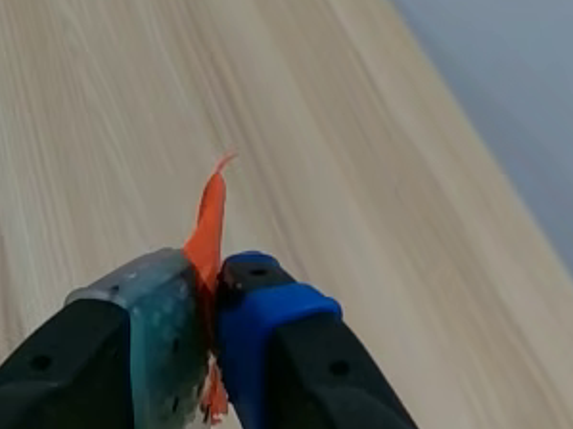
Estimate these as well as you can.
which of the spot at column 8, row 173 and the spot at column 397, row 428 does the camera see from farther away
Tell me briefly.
The farther one is the spot at column 8, row 173.
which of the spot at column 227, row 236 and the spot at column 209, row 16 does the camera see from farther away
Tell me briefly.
The farther one is the spot at column 209, row 16.
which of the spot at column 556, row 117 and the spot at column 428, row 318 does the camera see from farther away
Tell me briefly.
The farther one is the spot at column 556, row 117.
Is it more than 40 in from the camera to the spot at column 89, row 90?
no
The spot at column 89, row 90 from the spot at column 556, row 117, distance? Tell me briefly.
Straight line: 21.6 in.
